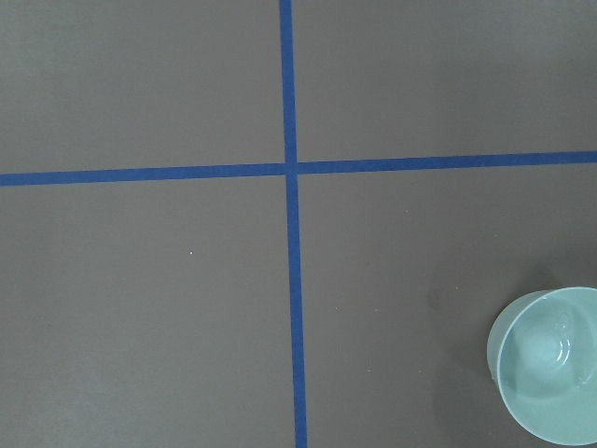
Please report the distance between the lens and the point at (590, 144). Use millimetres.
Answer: The depth is 366 millimetres.
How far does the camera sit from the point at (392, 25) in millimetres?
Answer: I'd say 363 millimetres.
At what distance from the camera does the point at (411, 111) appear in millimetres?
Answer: Depth: 364 millimetres.
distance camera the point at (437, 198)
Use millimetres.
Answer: It's about 366 millimetres away.
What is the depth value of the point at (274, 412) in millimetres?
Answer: Looks like 369 millimetres.
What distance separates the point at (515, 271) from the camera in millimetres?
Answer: About 369 millimetres from the camera.
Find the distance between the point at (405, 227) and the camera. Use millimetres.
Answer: That's 367 millimetres.
